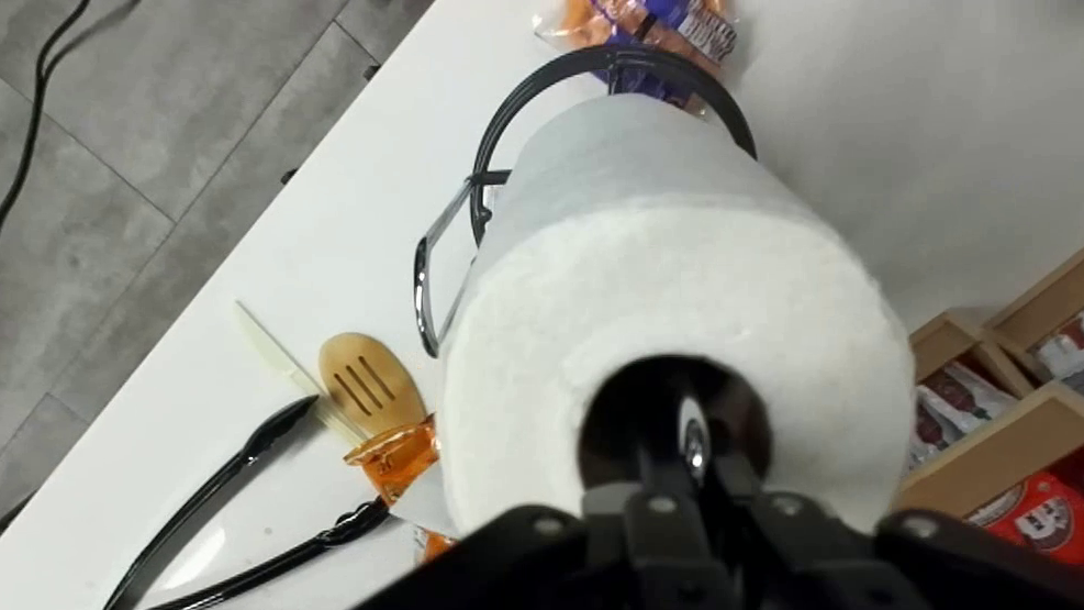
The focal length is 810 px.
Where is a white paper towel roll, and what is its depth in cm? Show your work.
Position in the image: (657, 254)
Edge pixels: (460, 314), (890, 311)
Apparent size = √((890 - 460)² + (314 - 311)²) = 430 px
Real size ≈ 8.6 cm
Distance = focal length × real size / apparent size = 810 × 8.6 / 430 = 16.2 cm
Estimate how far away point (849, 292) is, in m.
0.16
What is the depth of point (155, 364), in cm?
60.3
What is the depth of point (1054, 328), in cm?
51.6
